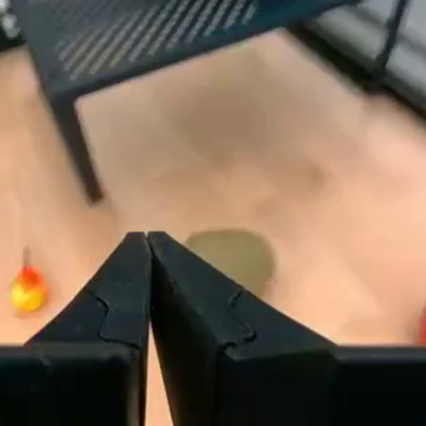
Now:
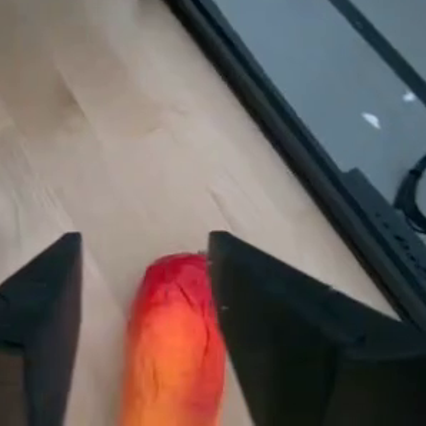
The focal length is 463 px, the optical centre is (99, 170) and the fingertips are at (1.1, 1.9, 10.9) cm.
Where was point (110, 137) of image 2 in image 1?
[364, 202]
